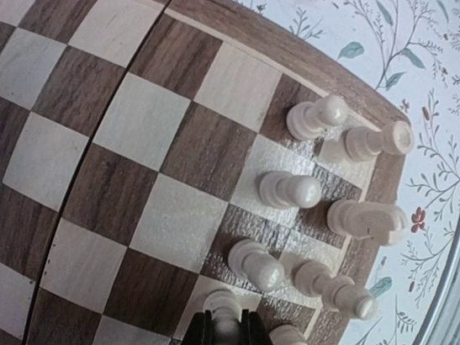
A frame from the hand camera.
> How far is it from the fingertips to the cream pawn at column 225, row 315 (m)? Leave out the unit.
0.006
